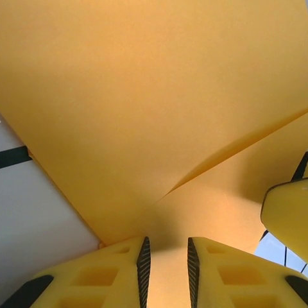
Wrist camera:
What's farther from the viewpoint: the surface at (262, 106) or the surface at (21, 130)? The farther one is the surface at (262, 106).
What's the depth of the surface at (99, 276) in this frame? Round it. Maybe 7cm.
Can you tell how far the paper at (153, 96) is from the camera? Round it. Roughly 7cm from the viewpoint.
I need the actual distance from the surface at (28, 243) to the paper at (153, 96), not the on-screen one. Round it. approx 5cm
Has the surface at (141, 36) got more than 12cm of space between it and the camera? No
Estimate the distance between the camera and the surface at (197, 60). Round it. The camera is 7cm from the surface at (197, 60).
